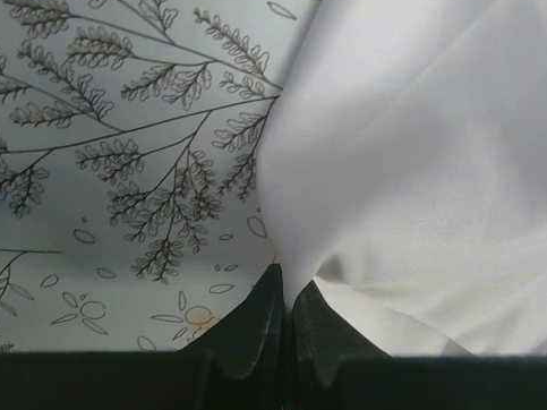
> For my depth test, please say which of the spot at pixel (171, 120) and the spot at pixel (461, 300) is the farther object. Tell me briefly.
The spot at pixel (461, 300) is deeper.
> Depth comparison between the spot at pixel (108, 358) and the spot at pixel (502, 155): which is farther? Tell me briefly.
The spot at pixel (502, 155) is more distant.
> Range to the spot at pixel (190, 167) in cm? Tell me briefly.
I'd say 14.3 centimeters.
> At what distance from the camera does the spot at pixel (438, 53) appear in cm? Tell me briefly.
Its depth is about 14.2 centimeters.
